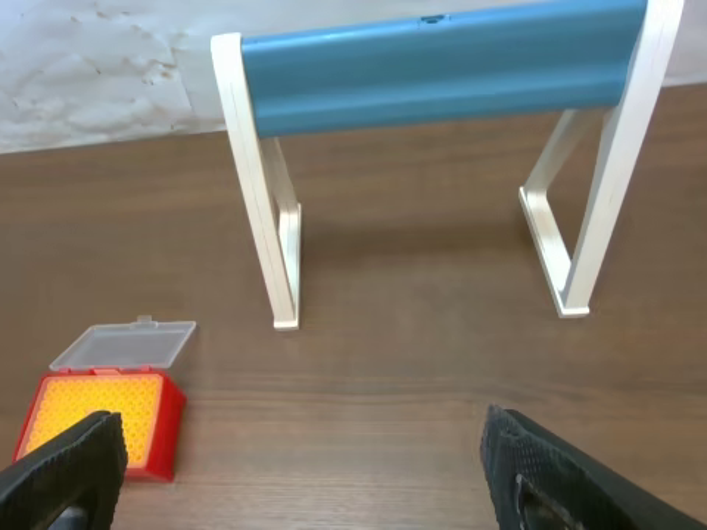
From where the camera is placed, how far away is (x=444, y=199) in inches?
23.32

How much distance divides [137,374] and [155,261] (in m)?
0.187

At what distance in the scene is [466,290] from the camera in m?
0.520

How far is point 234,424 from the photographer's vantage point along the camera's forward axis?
0.448 m

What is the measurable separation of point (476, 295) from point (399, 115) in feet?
0.758

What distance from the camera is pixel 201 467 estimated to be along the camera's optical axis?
1.396ft

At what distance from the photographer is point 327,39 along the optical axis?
1.063ft

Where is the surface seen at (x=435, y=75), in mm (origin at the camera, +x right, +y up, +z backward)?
(55, 130, -339)

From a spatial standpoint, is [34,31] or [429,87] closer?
[429,87]

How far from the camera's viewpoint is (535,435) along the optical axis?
0.087 m

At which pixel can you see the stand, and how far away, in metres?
[439,62], 0.334 metres

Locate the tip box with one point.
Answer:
(97, 395)

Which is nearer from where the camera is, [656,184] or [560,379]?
[560,379]

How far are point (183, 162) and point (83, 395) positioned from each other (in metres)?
0.365

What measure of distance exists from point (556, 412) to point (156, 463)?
34.8 cm

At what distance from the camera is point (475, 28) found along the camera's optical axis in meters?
0.321

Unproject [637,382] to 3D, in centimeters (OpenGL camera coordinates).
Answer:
(25.1, -10.4, -45.4)

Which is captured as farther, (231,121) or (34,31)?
(34,31)

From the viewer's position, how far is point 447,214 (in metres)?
0.580
